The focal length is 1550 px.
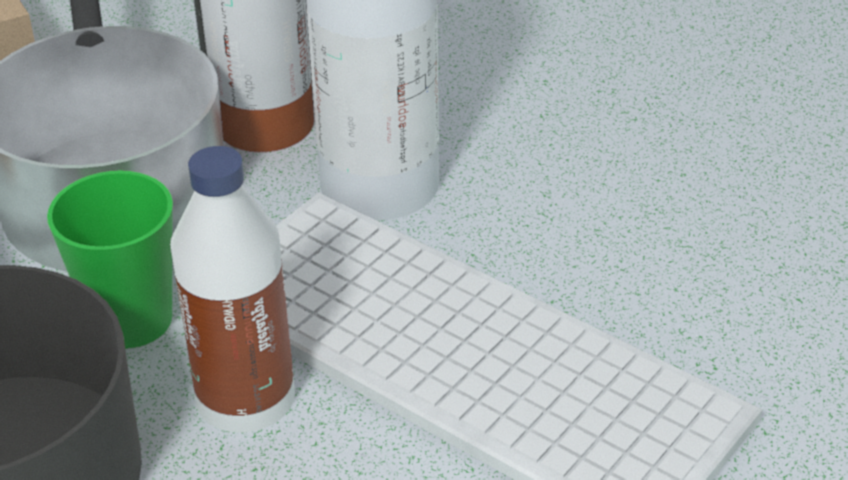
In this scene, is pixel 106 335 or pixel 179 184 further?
pixel 179 184

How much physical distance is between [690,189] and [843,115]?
158 millimetres

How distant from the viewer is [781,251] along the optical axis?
1078mm

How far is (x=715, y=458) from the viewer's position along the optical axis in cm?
91.6

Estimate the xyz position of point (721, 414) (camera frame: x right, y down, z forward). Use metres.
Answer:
(0.181, 0.106, 0.939)

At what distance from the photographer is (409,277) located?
3.405 feet

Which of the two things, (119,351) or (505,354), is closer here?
(119,351)

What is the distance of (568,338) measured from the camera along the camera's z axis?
3.252 ft

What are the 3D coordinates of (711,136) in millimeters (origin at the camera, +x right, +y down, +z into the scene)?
(220, -79, 1181)

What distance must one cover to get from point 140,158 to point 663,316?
362 mm

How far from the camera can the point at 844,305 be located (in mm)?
1035

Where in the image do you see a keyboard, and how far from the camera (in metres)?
(492, 360), 0.977 metres

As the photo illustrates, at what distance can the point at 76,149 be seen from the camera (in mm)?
1173

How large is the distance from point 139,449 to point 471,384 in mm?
206

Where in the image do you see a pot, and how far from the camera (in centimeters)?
(98, 118), 118.0 centimeters

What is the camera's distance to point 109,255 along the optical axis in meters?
0.95

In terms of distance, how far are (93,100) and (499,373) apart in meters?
0.41

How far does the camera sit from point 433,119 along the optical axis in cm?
108.5

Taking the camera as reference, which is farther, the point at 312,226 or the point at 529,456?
the point at 312,226
